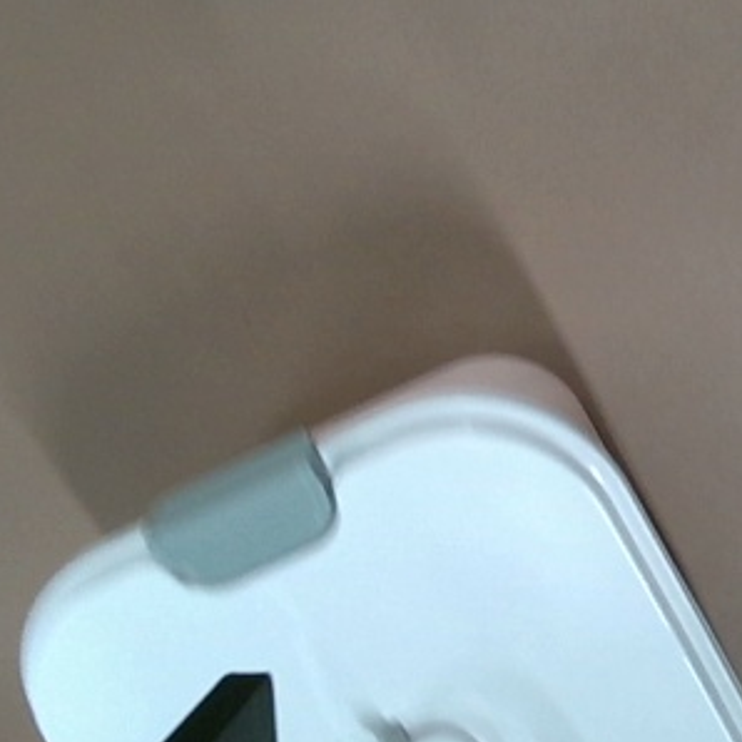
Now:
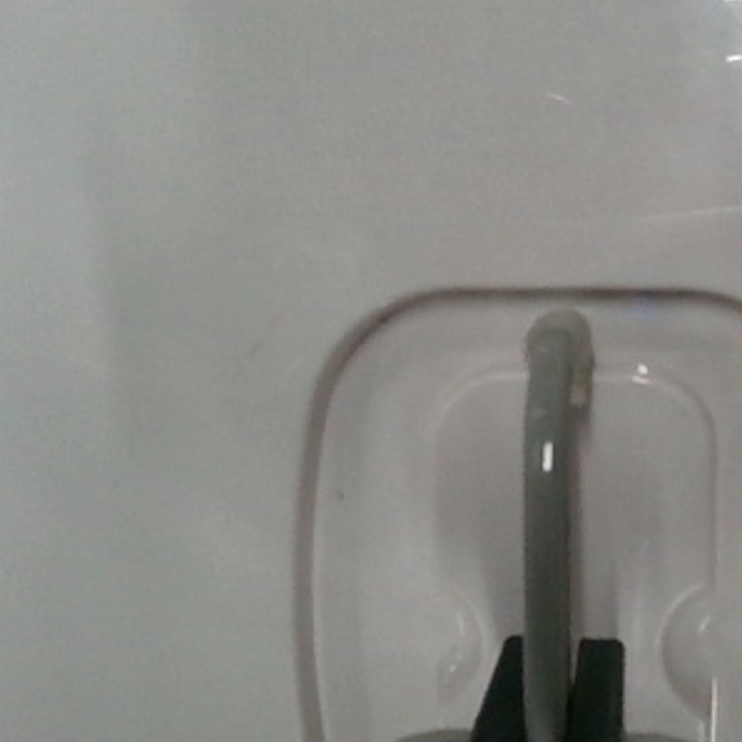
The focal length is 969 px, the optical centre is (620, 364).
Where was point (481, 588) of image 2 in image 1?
out of view
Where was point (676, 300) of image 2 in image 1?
out of view
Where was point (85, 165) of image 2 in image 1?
out of view
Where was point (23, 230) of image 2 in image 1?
out of view
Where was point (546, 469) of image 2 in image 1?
out of view
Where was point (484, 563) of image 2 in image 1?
out of view
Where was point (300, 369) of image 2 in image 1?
out of view
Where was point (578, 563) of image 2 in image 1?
out of view
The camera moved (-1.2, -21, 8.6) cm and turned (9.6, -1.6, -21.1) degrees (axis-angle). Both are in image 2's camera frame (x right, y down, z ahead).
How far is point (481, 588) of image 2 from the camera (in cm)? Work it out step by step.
Same point in image 1: out of view, so can't triangulate
Estimated depth ≈ 16.3 cm
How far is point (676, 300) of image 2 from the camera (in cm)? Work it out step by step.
Same point in image 1: out of view, so can't triangulate
Estimated depth ≈ 15.6 cm
